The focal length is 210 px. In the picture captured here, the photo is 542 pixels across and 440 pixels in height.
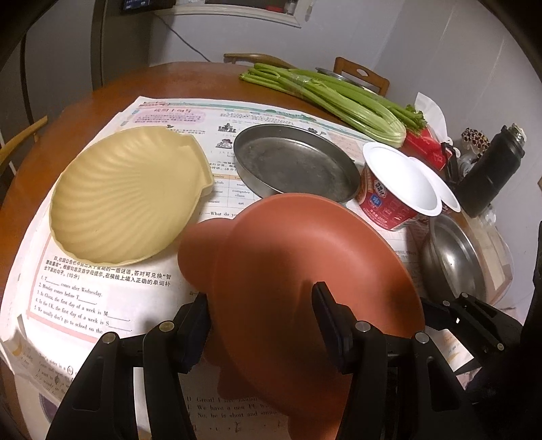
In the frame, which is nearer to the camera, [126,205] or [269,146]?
[126,205]

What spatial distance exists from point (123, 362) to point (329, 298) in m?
0.098

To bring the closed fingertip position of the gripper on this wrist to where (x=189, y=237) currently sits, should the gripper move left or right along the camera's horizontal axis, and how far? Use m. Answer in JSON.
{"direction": "left", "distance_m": 0.044}

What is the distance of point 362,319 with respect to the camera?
13.2cm

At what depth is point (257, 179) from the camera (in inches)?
6.67

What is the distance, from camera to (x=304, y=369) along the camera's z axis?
10.0cm

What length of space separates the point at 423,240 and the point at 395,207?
0.078m

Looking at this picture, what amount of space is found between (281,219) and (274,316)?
0.064m

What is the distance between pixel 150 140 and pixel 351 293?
0.226 metres

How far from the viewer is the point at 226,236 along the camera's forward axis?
0.368 feet

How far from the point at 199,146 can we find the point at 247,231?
0.098 meters

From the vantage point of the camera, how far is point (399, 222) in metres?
0.181

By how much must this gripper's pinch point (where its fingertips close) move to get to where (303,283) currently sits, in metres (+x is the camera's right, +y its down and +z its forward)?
(0.025, 0.000, 0.007)

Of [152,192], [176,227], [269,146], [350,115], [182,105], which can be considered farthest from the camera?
[350,115]

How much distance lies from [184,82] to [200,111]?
183 millimetres

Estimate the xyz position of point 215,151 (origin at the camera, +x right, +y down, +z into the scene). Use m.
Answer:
(-0.057, -0.088, 0.213)

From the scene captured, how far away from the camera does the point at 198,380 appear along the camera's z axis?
93mm

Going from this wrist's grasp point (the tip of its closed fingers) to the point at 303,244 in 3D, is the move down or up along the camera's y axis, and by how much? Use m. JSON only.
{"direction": "up", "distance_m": 0.025}

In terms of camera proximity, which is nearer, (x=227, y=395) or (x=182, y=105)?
(x=227, y=395)

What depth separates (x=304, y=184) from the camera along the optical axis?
0.685 feet

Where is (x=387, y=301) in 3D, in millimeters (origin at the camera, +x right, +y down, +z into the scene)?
(90, 53, 133)

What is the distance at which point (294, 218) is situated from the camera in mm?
146

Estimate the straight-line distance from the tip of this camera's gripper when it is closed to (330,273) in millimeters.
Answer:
49

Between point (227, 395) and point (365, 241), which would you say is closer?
point (227, 395)

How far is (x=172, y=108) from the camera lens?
0.256 m

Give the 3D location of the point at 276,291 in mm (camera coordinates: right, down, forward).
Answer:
(6, 37, 126)

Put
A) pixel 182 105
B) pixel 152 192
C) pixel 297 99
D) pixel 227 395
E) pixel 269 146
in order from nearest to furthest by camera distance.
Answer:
pixel 227 395
pixel 152 192
pixel 269 146
pixel 182 105
pixel 297 99
